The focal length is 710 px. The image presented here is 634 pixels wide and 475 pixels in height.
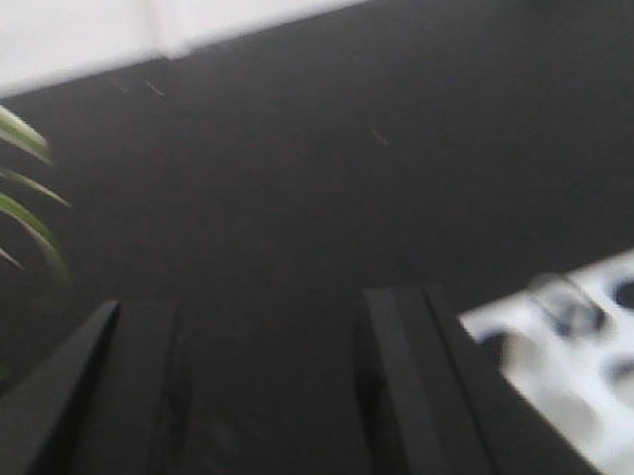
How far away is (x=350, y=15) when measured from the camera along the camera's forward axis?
0.781 m

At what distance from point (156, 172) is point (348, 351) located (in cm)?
25.0

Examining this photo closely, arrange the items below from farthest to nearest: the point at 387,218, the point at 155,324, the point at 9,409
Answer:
1. the point at 387,218
2. the point at 155,324
3. the point at 9,409

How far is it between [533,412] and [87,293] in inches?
16.85

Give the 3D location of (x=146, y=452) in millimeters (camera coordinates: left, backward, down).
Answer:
(20, -85, 25)

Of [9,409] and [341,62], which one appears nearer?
[9,409]

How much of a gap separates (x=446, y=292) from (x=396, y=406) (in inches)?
14.28

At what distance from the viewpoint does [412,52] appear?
695 mm

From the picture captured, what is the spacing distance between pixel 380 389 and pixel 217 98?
1.960 ft

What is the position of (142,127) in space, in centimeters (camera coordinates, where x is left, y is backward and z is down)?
(16.0, -64.1, -10.0)

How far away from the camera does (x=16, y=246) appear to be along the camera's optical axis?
1.721 feet

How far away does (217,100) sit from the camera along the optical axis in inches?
26.17

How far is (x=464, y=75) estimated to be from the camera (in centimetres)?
64.6

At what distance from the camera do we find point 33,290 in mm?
484

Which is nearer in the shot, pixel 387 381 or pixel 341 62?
pixel 387 381

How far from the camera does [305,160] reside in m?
0.570

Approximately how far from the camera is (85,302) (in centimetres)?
47.0

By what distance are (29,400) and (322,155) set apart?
49.8 cm

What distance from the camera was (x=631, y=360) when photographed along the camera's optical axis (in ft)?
0.917

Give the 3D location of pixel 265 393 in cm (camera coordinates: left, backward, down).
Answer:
(2.9, -40.0, 8.5)

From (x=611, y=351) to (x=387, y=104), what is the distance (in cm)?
37.7

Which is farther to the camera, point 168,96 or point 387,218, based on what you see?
point 168,96

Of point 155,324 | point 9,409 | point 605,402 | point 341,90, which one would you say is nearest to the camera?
point 9,409
